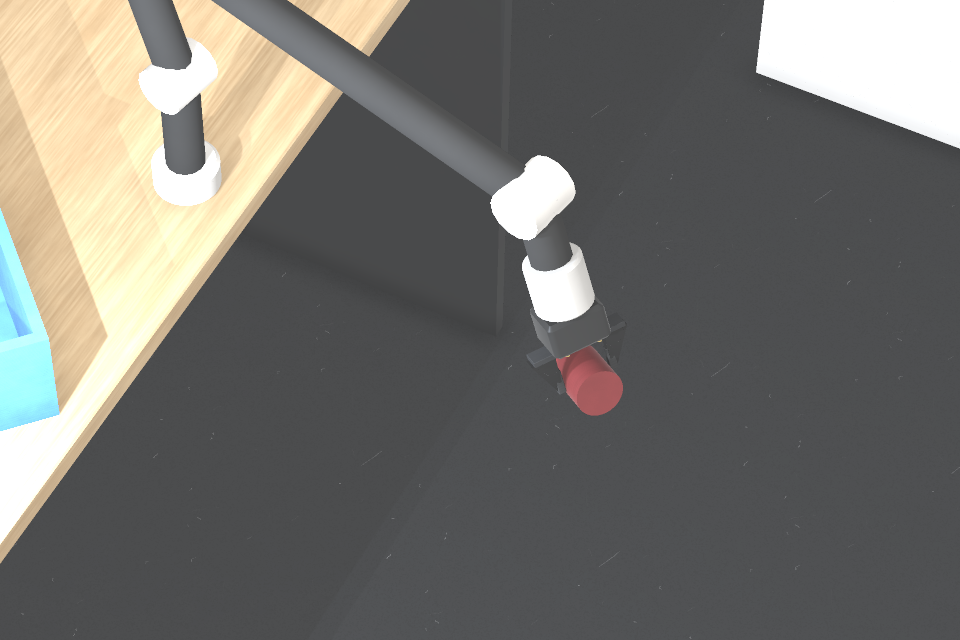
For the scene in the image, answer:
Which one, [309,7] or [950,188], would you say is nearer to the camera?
[309,7]

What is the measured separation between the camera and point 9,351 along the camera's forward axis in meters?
3.138

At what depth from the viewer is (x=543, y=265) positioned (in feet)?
10.077

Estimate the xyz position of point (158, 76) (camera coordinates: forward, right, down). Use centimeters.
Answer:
(326.8, -31.8, -24.1)

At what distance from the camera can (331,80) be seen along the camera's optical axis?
3.096m

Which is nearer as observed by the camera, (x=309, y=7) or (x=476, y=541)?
(x=309, y=7)

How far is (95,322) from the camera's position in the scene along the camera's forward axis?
130.38 inches

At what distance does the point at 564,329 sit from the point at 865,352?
137.2 cm

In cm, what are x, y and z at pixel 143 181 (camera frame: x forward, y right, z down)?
(342.9, -34.9, -14.4)

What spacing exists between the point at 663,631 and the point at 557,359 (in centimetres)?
101.8

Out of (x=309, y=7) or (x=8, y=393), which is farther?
(x=309, y=7)

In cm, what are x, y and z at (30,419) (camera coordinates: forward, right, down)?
(322.8, -43.9, 9.7)

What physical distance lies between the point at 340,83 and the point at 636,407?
134.0 cm

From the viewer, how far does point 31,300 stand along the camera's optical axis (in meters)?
3.174

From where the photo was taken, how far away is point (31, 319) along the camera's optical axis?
3160 millimetres

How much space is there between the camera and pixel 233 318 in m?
4.427

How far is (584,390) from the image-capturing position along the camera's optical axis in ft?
10.310

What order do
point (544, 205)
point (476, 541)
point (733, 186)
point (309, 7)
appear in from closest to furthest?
point (544, 205) < point (309, 7) < point (476, 541) < point (733, 186)

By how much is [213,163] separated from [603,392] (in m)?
0.517

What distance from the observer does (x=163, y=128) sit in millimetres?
3352

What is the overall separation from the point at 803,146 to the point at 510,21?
31.46 inches

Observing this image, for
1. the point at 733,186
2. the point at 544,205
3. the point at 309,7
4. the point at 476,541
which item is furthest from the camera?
the point at 733,186

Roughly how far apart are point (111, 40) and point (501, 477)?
38.31 inches
